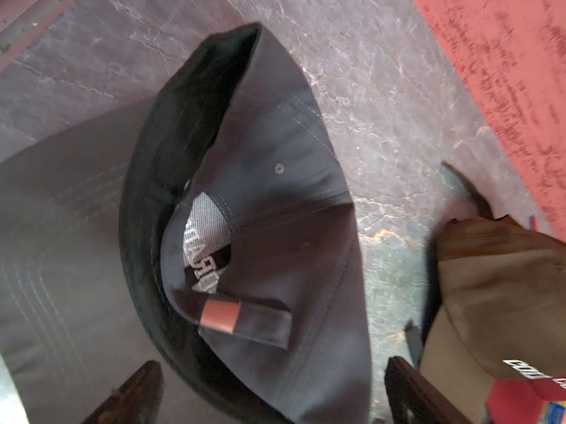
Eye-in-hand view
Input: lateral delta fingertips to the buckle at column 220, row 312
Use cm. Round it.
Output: It comes to 3 centimeters to the left.
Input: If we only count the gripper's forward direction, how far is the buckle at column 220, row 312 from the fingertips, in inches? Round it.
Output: 2 inches ahead.
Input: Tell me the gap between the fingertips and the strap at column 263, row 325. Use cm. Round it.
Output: 4 centimeters in a straight line.
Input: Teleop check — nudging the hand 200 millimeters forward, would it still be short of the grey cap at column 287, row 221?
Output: No.
